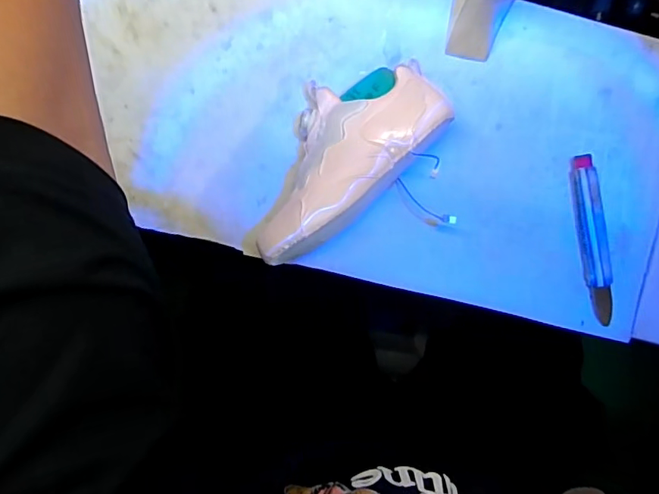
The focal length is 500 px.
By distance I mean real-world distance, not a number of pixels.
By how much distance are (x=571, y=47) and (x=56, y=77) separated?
0.46 metres

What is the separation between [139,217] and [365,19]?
11.09 inches

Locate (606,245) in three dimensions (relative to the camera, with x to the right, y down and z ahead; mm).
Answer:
(271, -2, 493)

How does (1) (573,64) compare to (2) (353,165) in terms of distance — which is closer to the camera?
(2) (353,165)

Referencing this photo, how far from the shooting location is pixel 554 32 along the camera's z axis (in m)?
0.48

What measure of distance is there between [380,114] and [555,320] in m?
0.28

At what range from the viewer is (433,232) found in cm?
49.2

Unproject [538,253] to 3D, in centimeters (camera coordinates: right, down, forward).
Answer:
(20.8, 0.6, 50.3)

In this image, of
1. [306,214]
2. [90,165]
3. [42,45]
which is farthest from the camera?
[306,214]

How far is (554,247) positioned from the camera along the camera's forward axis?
50.2 centimetres

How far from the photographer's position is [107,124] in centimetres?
46.6

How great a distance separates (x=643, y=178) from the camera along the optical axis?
0.50 metres

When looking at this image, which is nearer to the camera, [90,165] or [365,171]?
[90,165]

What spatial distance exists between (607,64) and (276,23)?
321 millimetres

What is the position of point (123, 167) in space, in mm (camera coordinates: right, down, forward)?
(-191, -73, 466)

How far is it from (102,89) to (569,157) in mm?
448

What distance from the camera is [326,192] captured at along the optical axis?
15.99 inches

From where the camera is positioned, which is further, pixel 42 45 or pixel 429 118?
pixel 429 118

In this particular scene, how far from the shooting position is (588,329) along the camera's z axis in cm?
50.7

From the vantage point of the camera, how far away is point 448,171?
19.12 inches

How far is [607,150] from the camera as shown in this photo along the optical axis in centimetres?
49.8

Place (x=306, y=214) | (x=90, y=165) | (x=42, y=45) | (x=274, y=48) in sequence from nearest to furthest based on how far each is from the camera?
(x=42, y=45)
(x=90, y=165)
(x=306, y=214)
(x=274, y=48)

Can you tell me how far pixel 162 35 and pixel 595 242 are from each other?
45.4 cm
